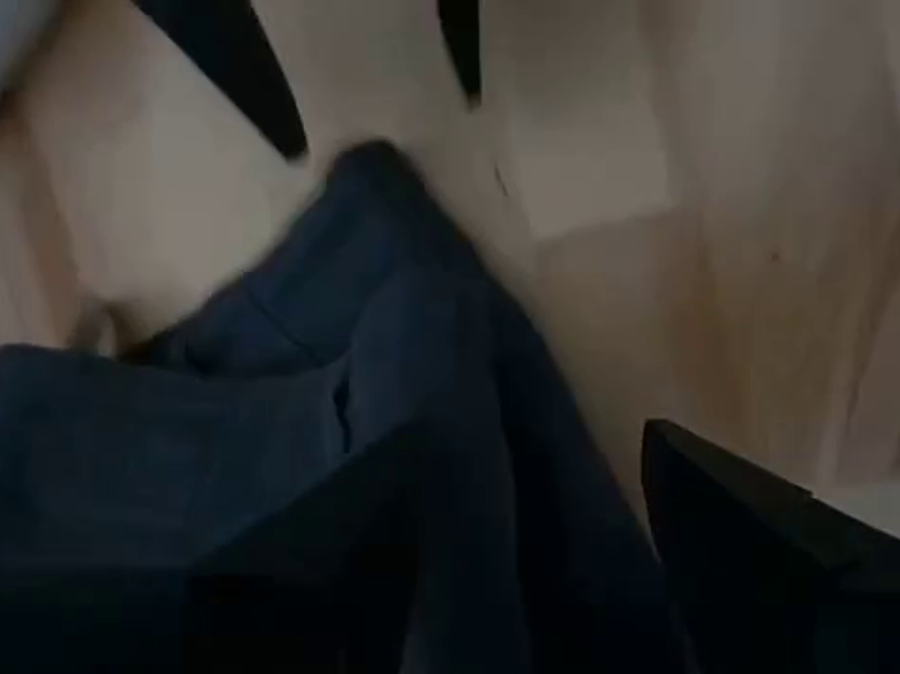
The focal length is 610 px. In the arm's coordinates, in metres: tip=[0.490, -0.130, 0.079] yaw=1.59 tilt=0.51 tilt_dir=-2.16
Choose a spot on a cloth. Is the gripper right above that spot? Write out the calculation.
Cloth: at (185, 454)
Spot straight below the gripper: (624, 401)
Gap right in the picture ≈ -0.133 m
Gap up in the picture ≈ -0.020 m
Picture right, in the arm's axes = (cos(yaw), sin(yaw)) = (cos(1.59), sin(1.59)) = (-0.019, 1.000)
Picture up, in the arm's axes = (-sin(yaw), cos(yaw)) = (-1.000, -0.019)
Move = gap right * picture right + gap up * picture up = -0.133 * (-0.019, 1.000) + (-0.020) * (-1.000, -0.019) = (0.023, -0.133) m
Goal = tip + move = (0.490, -0.130) + (0.023, -0.133) = (0.513, -0.263) m
Length of the move = sqrt(0.023^2 + (-0.133)^2) = 0.135 m
Lined up (within 0.02 m)? 0.135 >= 0.02, so no
